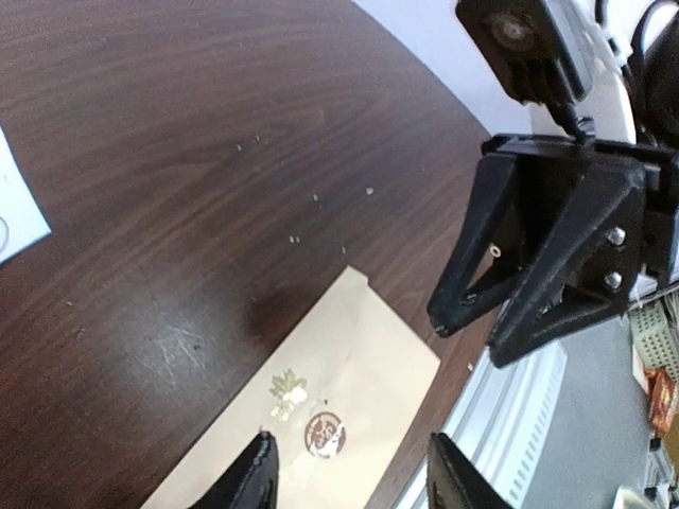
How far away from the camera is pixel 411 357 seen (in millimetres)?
270

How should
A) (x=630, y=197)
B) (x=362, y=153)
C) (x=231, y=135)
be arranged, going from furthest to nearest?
1. (x=362, y=153)
2. (x=231, y=135)
3. (x=630, y=197)

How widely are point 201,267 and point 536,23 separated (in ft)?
0.712

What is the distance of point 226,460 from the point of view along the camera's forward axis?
172 mm

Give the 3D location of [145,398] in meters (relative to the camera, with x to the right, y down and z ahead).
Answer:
(-0.111, 0.073, 0.165)

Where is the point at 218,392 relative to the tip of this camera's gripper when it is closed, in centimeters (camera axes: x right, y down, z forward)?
(-7.7, 2.1, 9.5)

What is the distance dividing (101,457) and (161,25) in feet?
1.299

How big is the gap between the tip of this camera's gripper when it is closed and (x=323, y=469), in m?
0.129

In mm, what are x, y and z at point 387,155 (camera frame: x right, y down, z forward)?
(42, -118, 369)

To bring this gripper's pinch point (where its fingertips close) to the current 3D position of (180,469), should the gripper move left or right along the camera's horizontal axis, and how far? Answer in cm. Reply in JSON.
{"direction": "left", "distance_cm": 9.2}

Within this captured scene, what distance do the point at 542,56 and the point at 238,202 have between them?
21.6cm

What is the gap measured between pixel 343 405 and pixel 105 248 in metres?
0.183

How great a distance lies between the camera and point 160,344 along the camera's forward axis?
7.19 inches

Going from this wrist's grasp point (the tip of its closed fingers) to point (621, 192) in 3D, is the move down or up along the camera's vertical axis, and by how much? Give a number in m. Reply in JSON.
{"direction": "up", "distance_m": 0.077}

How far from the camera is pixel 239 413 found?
189 millimetres

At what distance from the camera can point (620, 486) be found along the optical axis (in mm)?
351

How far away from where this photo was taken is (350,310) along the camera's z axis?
0.855 feet

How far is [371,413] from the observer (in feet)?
0.760

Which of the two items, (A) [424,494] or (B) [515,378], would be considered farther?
(B) [515,378]

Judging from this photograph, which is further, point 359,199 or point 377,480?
point 359,199

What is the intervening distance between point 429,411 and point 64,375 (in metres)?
0.249

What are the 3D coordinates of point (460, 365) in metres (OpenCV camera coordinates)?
(0.098, 0.088, 0.295)

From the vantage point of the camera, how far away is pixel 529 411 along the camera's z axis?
0.312 meters

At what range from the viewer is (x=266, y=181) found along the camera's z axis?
0.272m

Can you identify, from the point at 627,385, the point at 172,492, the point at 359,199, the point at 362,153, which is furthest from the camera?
the point at 627,385

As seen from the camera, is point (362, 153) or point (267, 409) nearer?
point (267, 409)
